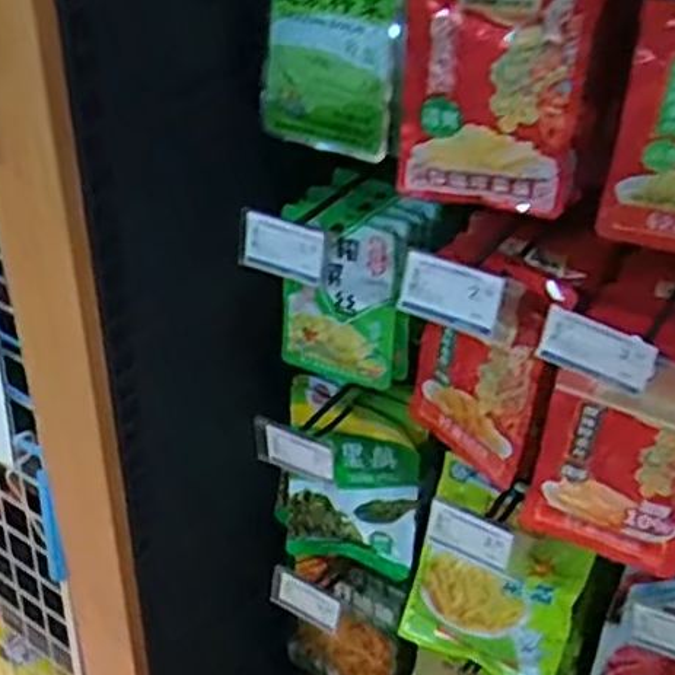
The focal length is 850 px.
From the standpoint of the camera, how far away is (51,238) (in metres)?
0.584

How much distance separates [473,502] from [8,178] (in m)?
0.459

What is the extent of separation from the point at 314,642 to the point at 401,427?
1.163 ft

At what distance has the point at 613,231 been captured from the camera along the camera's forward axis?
0.550m

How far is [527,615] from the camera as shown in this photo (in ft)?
2.484

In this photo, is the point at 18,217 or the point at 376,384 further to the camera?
the point at 376,384

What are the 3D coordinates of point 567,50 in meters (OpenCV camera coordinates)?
(0.141, -0.176, 0.523)

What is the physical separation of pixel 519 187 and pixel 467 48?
10.0 cm

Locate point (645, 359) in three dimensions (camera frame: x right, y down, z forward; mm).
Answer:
(181, 13, 500)

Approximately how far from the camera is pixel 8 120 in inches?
21.56

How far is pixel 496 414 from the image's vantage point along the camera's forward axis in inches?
25.97

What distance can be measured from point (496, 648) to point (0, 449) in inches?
19.54

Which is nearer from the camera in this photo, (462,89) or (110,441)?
(462,89)

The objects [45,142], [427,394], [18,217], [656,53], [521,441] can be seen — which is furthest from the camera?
[427,394]

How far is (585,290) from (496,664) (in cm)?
35.1

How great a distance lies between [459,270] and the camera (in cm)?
54.8

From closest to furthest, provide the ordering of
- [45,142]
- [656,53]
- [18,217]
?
[656,53]
[45,142]
[18,217]

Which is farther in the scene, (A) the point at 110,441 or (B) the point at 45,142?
(A) the point at 110,441

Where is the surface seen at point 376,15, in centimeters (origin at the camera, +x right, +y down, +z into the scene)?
(2.7, -22.0, 58.2)

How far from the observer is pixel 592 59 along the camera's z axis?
1.749 feet

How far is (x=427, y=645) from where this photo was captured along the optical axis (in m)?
0.808

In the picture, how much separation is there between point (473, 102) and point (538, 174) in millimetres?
67

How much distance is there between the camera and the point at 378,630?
3.013 ft
